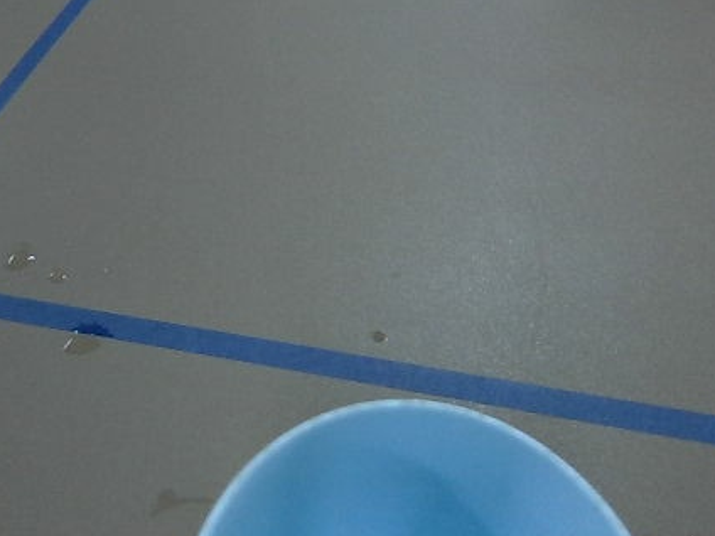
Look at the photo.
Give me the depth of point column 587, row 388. 24.1cm
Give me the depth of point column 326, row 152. 31.4cm
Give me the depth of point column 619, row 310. 26.0cm
